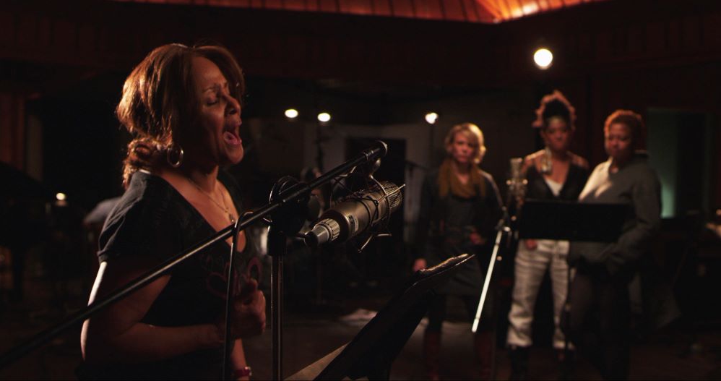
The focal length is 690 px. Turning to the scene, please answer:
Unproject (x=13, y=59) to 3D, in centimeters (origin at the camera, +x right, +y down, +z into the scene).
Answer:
(-281, -106, 559)

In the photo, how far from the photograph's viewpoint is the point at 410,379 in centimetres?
474

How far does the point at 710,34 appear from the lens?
4.80 meters

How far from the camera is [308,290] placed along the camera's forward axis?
741 cm

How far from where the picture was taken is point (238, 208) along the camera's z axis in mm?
1904

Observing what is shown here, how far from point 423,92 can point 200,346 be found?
6321 millimetres

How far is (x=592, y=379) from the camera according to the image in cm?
491

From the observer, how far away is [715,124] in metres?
7.98

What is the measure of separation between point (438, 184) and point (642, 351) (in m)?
2.51

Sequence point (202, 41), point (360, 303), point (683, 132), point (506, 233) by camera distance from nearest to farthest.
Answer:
point (202, 41), point (506, 233), point (360, 303), point (683, 132)

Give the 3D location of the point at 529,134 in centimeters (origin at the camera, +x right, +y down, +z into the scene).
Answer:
(169, -55, 689)

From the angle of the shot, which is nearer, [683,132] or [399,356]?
[399,356]

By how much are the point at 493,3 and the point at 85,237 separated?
6204mm

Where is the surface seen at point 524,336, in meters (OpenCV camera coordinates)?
(1.11, 0.99, 4.69)

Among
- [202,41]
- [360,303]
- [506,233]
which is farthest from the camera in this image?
[360,303]

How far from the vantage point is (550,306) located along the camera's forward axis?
5684 mm

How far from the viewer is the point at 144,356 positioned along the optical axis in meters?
1.43

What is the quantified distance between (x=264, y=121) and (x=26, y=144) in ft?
16.6

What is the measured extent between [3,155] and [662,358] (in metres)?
7.80

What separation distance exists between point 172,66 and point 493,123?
6.07m

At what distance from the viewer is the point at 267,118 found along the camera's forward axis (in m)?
7.08

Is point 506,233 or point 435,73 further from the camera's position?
point 435,73

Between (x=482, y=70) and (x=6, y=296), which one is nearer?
(x=482, y=70)
